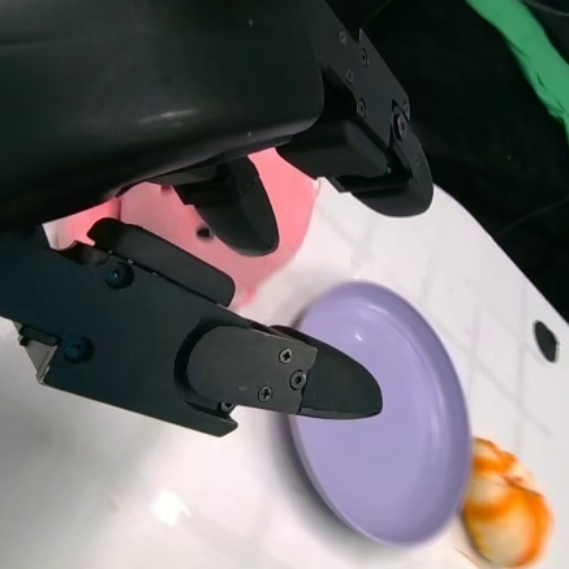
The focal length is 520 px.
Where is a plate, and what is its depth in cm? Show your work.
Location: (404, 426)
Edge pixels: (380, 285), (380, 542)
Apparent size = 542 - 285 = 257 px
Physical size ~ 20.4 cm
Distance = focal length * physical size / apparent size = 520 * 20.4 / 257 = 41.3 cm
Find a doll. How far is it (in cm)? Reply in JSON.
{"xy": [293, 223], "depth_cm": 32.8}
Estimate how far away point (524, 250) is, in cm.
105.9
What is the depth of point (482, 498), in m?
0.45
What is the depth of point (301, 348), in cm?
11.1
